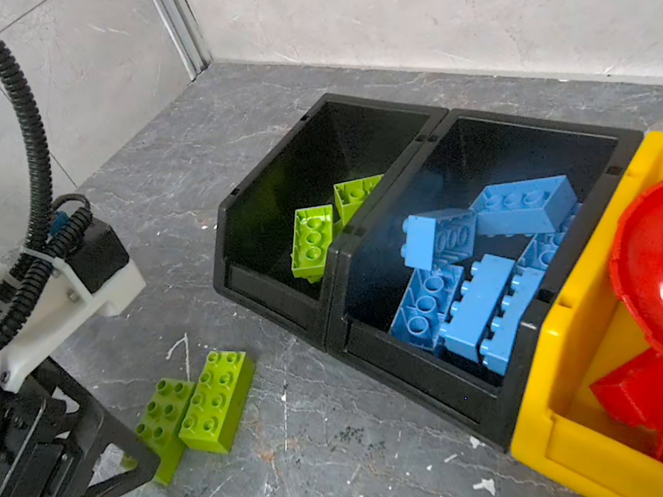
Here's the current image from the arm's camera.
Q: Tell me the distance from the camera to the spot at (111, 254).
A: Roughly 0.27m
Q: Could you estimate how far the spot at (541, 384) is from the camera?
A: Roughly 0.24m
Q: For this image, determine the depth of the spot at (482, 309).
A: Roughly 0.30m
Q: Distance from the spot at (408, 213) to the spot at (111, 254)?
A: Roughly 0.19m
Q: Find the depth of the spot at (294, 268).
A: Roughly 0.39m
Q: Which one is farther, camera-wise: the spot at (376, 401) or the spot at (539, 32)?
A: The spot at (539, 32)
Q: More than 0.5m between the camera and the spot at (408, 213)? Reply YES or NO.
A: NO
